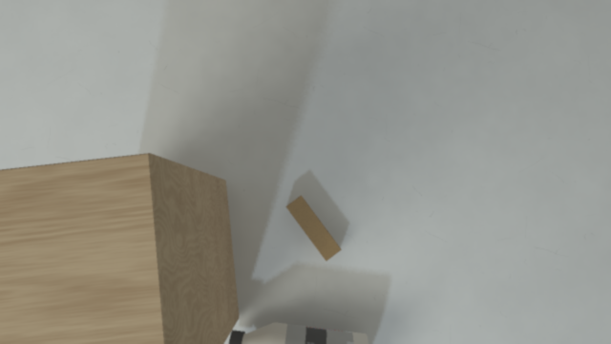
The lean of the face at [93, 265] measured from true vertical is 90°.
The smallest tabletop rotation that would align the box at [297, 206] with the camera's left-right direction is 53°.
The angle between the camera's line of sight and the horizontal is 85°.
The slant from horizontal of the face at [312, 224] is 0°.
